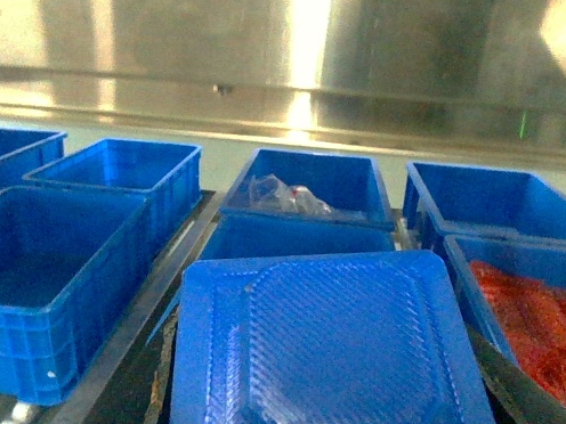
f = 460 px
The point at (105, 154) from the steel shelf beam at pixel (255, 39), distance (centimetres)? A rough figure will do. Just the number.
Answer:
121
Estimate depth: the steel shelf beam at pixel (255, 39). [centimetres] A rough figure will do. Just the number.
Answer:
24
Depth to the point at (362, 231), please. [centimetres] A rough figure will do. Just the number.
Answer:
90
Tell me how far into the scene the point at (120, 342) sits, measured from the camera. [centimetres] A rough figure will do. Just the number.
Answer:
73
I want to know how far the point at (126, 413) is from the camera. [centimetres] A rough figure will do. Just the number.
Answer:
6
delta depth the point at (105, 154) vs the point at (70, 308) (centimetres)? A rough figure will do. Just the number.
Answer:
71
